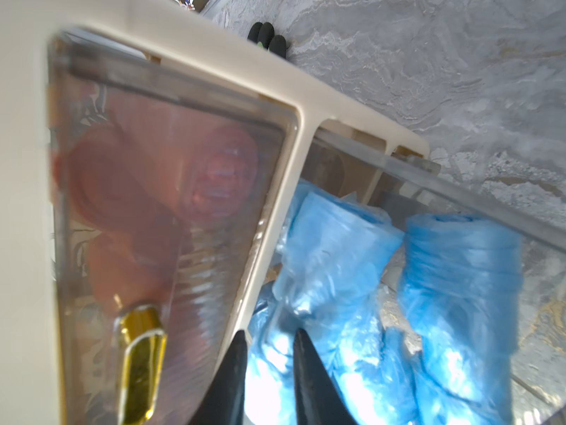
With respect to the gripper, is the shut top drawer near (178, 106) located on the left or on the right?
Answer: Left.
